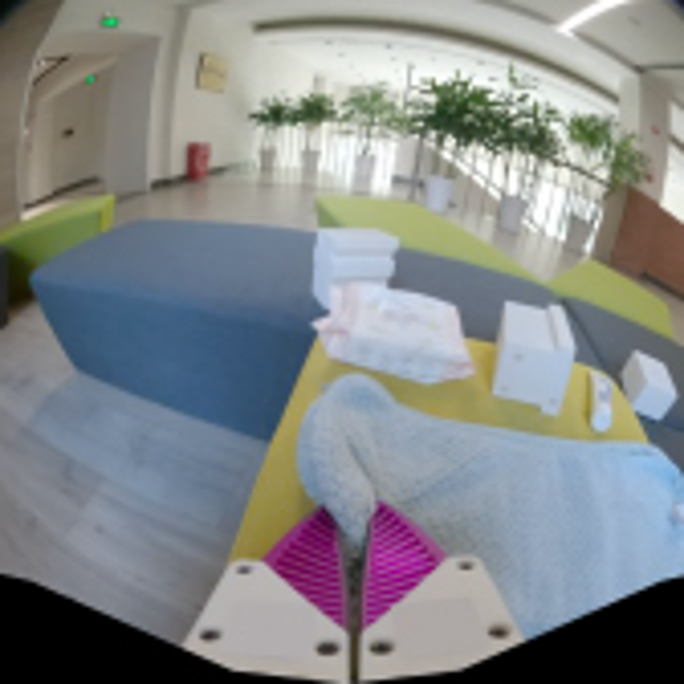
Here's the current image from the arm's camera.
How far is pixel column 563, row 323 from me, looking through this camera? The distance between the lens and pixel column 563, row 323 is 0.3 m.
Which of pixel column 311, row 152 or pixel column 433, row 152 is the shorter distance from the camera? Out of pixel column 311, row 152 and pixel column 433, row 152, closest to the camera is pixel column 433, row 152.
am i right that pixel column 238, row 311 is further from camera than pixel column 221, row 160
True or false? false
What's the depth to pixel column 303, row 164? The camera sees pixel column 303, row 164 at a depth of 5.6 m.
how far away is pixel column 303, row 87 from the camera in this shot The estimated depth of pixel column 303, row 87 from the camera is 5.5 m.
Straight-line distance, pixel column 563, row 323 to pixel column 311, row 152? Straight-line distance, pixel column 563, row 323 to pixel column 311, row 152: 6.2 m.
